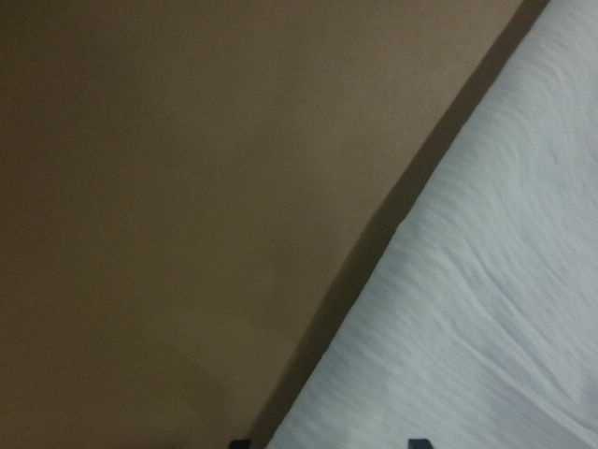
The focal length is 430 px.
Give the depth of the surface at 287,40 relative to the camera. (Unit: centimetres)

15.3 centimeters.

Camera-to-surface at 531,15 range, in centimetres?

19.9 centimeters.

Measure how far the surface at 287,40 and the surface at 564,84 are from each other. (Unit: centimetres)

14.7 centimeters.

What distance is the surface at 177,367 from the camera at, in centimetres?

15.2 centimeters.

Depth estimate for the surface at 564,84, please. (Unit: centimetres)

21.2 centimeters.

I want to know how far the surface at 130,29 is from the camera. (Unit: centimetres)

13.2 centimeters.

